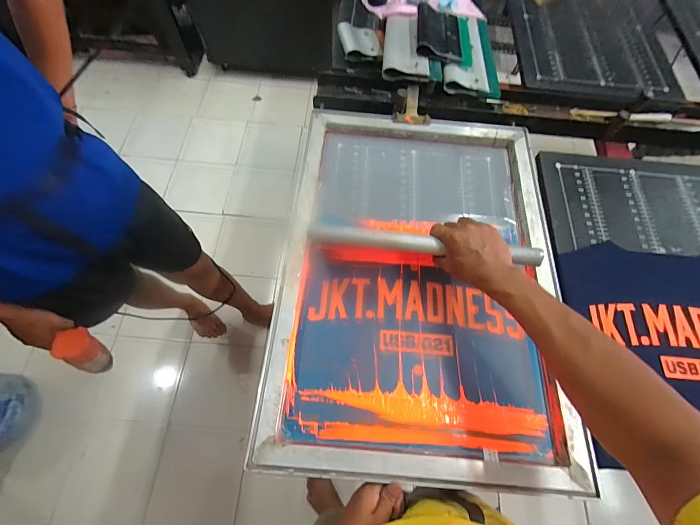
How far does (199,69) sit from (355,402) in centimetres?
201.9

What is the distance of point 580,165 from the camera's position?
0.70 metres

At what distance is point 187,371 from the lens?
4.169 feet

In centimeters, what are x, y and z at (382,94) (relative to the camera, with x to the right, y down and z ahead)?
(7.4, -38.1, 75.1)

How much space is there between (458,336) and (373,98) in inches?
21.66

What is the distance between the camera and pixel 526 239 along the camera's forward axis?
604mm

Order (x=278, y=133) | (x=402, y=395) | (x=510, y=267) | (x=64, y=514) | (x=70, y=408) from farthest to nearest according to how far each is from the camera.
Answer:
1. (x=278, y=133)
2. (x=70, y=408)
3. (x=64, y=514)
4. (x=402, y=395)
5. (x=510, y=267)

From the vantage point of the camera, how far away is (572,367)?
14.05 inches

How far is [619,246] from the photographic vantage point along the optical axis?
0.66 m

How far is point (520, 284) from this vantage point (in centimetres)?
41.4

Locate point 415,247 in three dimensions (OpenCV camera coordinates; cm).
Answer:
(9.4, -2.1, 48.0)

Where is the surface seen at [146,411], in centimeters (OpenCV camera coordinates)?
(-73.2, 53.4, 118.9)

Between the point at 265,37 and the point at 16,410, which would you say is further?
the point at 265,37

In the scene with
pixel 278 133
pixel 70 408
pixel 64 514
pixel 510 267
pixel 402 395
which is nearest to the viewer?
pixel 510 267

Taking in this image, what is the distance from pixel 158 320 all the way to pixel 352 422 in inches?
43.34

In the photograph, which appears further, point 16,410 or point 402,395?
point 16,410

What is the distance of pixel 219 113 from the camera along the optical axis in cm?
175.3

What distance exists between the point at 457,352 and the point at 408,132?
1.509 ft

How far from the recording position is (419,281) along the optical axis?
0.58 meters

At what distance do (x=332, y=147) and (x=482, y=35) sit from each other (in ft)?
1.60

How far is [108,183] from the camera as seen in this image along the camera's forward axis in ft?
2.13

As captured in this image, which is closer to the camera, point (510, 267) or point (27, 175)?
point (510, 267)

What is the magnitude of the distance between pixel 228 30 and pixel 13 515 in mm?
2132
